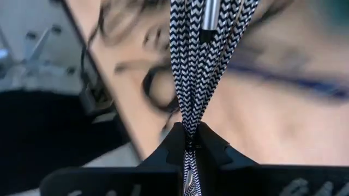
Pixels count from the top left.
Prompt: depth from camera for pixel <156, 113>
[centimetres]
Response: 31.4

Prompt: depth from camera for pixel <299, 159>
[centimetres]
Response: 23.2

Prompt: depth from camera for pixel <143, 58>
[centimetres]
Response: 30.7

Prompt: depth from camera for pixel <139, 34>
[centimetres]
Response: 30.3

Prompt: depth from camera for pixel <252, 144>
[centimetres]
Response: 25.4

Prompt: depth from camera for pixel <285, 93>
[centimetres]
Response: 22.6

